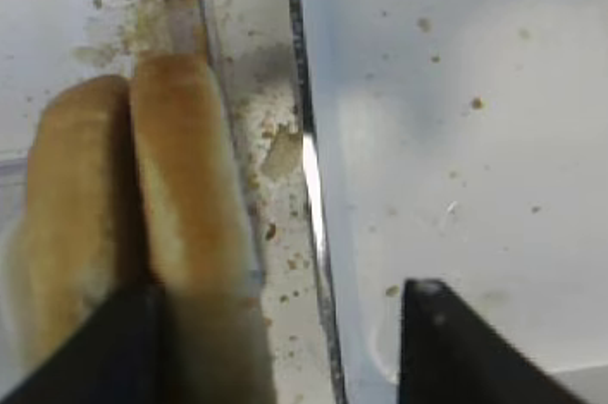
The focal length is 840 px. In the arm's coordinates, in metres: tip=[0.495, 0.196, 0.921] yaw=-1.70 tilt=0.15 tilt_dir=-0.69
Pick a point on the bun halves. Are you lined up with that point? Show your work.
Bun halves: at (181, 342)
Where the gripper would land: (284, 342)
Error right in the image ≈ -0.014 m
Error up in the image ≈ 0.002 m
Image right, in the arm's axes = (cos(yaw), sin(yaw)) = (cos(-1.70), sin(-1.70)) = (-0.129, -0.992)
Image up, in the arm's axes = (-sin(yaw), cos(yaw)) = (0.992, -0.129)
Move = error right × image right + error up × image up = -0.014 × (-0.129, -0.992) + 0.002 × (0.992, -0.129) = (0.004, 0.014) m
New position = tip + move = (0.495, 0.196) + (0.004, 0.014) = (0.499, 0.210) m
Length of the move = √(0.004² + 0.014²) = 0.015 m
Lined up (within 0.02 m)? 0.015 < 0.02, so yes
